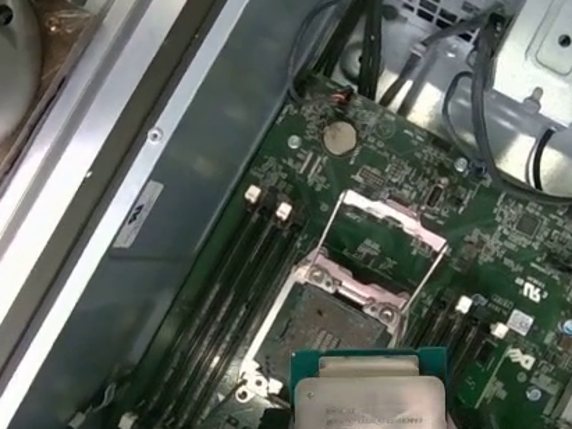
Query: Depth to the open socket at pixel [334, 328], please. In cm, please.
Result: 32.0 cm
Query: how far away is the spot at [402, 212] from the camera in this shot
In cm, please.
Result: 32.3 cm
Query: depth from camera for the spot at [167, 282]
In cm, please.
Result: 31.2 cm
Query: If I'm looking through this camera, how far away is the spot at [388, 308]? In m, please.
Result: 0.315 m
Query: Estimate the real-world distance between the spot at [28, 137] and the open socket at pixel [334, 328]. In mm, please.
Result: 237 mm
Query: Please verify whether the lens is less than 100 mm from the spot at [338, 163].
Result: no
